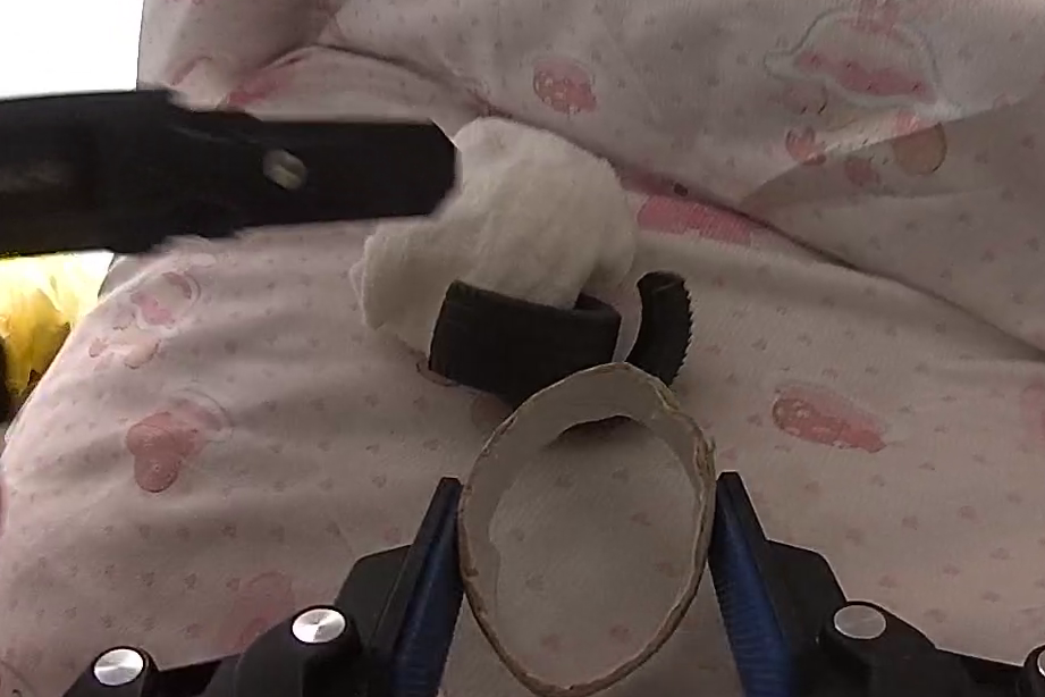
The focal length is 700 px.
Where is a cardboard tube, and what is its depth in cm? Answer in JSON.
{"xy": [590, 681], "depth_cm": 10.7}
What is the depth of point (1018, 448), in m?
0.143
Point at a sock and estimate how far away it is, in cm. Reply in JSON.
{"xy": [523, 226], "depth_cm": 16.3}
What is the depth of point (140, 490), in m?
0.151
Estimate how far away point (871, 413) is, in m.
0.159
